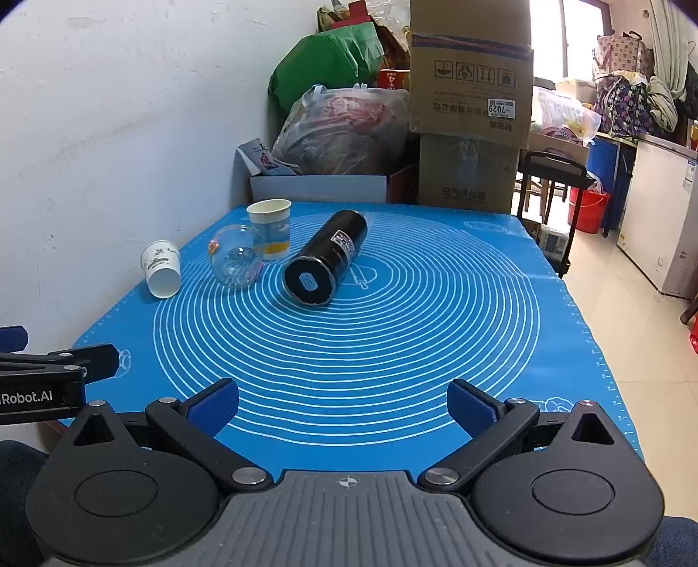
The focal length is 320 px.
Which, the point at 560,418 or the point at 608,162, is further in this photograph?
the point at 608,162

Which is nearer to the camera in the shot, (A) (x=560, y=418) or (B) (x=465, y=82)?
(A) (x=560, y=418)

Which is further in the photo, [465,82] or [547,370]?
[465,82]

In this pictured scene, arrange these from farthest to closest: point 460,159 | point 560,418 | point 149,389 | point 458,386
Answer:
point 460,159, point 149,389, point 458,386, point 560,418

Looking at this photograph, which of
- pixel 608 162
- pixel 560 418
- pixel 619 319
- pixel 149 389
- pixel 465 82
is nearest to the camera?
pixel 560 418

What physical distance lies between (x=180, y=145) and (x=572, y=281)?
1.669 metres

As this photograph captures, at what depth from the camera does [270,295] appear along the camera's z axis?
0.423 meters

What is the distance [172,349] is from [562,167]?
2.948 feet

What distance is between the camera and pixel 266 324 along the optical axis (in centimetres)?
37.0

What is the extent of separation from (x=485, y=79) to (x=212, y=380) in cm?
69.5

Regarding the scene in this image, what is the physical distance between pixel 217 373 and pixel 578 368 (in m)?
0.381

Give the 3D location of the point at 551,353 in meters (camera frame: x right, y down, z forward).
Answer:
(0.222, 0.051, 0.307)

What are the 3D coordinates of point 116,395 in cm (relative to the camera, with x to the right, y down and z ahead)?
(-25.1, 9.5, 27.3)

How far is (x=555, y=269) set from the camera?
78.2 cm

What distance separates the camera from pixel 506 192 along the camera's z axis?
68.8 cm

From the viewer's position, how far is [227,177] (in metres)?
0.716

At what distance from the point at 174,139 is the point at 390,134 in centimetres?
51.8

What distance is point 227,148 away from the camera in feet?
2.269

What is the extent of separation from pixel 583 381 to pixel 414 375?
184mm

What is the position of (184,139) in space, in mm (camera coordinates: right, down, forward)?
(-339, -342, 539)

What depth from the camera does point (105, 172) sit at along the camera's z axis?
1.222 feet

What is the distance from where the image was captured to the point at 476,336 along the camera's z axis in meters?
0.338

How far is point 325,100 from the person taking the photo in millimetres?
724
